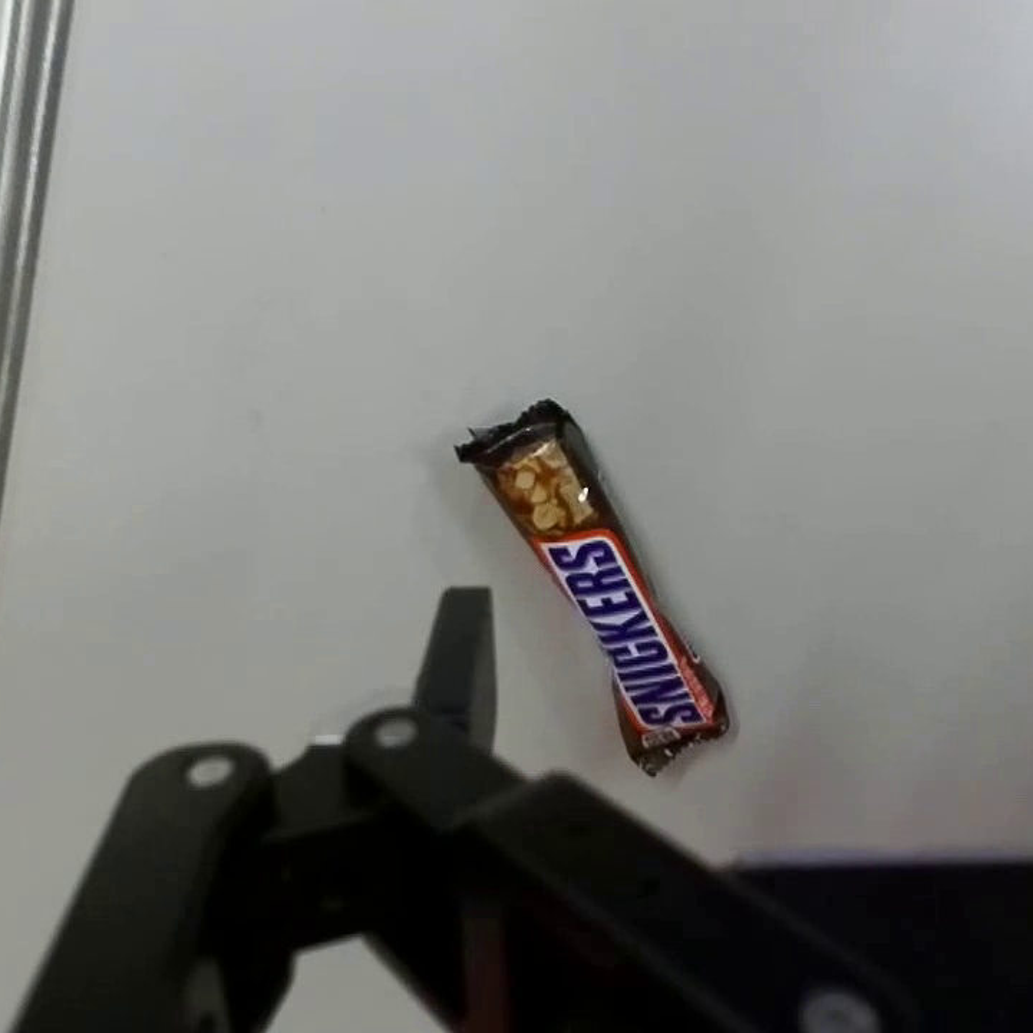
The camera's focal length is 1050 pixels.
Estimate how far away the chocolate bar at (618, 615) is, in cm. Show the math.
Actual size ≈ 12.3 cm
Edge pixels: (506, 420), (692, 745)
Size in the image = √((692 − 506)² + (745 − 420)²) = 374 px
Depth = focal length × actual size ÷ size in the image = 1050 × 12.3 ÷ 374 = 34.5 cm
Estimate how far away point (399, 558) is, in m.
0.339
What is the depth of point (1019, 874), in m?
0.095
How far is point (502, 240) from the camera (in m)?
0.307
